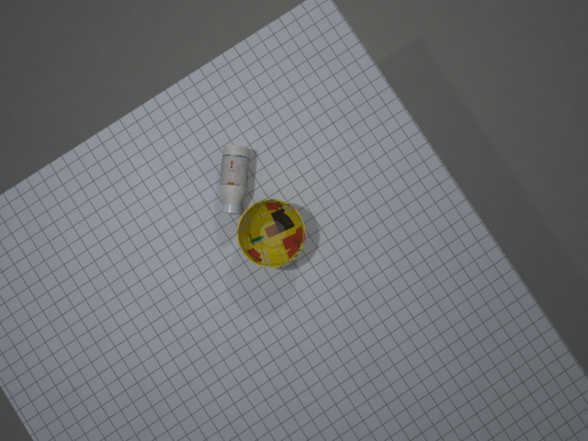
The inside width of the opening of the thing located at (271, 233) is 10.3 centimetres.
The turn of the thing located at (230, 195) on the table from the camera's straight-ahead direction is 5 deg.
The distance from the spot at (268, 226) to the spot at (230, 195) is 8.6 centimetres.
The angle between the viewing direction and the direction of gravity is 3 deg.
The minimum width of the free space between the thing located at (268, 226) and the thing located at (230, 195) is 1.2 centimetres.
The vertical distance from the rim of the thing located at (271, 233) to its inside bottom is 4.9 centimetres.
